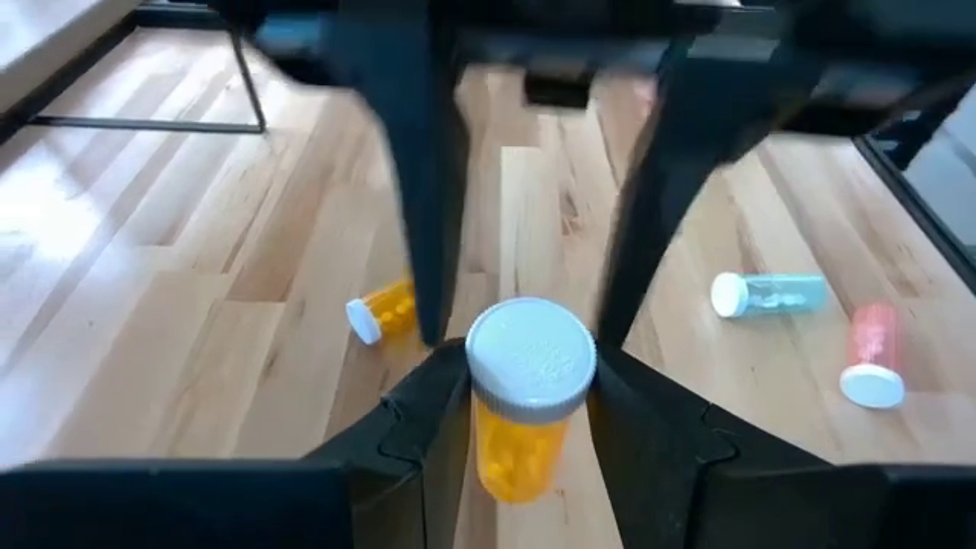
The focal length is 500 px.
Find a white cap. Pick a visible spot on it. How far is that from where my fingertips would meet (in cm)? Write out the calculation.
Where the fingertips would meet: at (537, 365), depth: about 11.0 cm
White cap: at (529, 348), depth: about 9.7 cm
Forward = object depth - fingertip depth = 9.7 - 11.0 = -1.3 cm
Right of the fingertips: about -0.3 cm
Down from the fingertips: about -0.5 cm
Total distance = sqrt(forward^2 + right^2 + down^2) = sqrt((-1.3)^2 + (-0.3)^2 + (-0.5)^2) = 1.4 cm
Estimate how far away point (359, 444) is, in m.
0.062
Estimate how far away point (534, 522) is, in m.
0.229
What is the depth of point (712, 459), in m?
0.060
